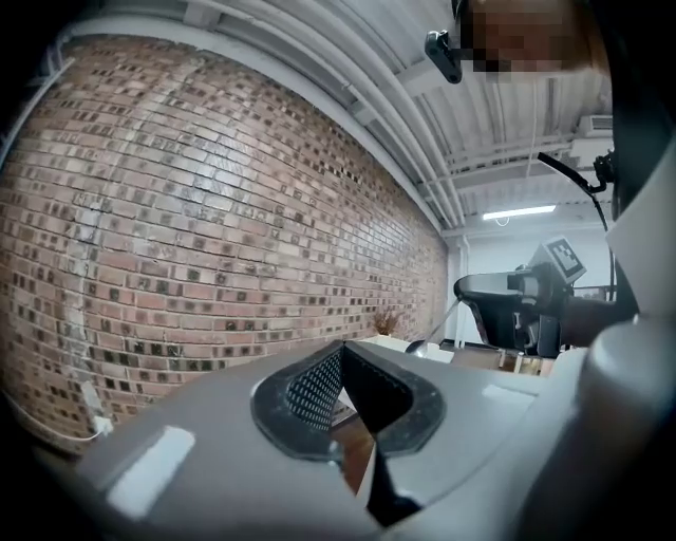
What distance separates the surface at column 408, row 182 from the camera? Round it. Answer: 73 in.
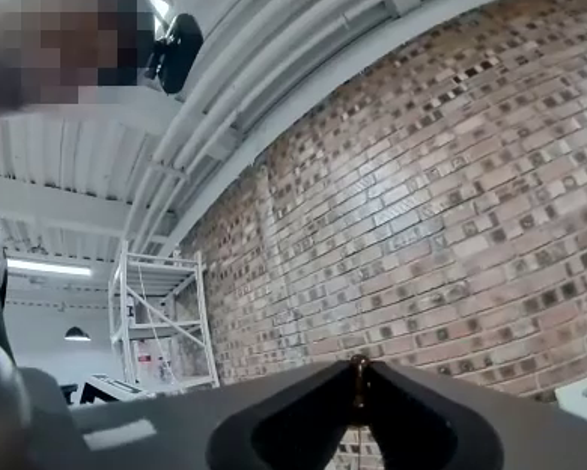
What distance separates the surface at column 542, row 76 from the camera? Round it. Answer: 17 in.
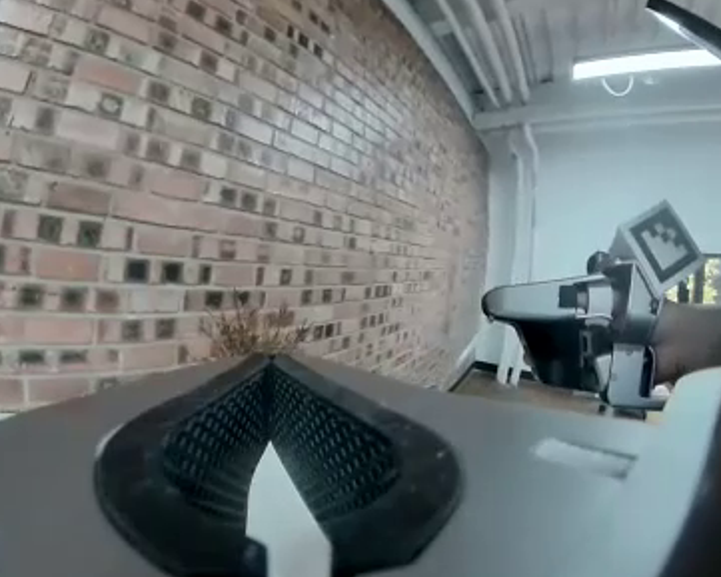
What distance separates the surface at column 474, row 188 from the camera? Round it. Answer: 104 in.
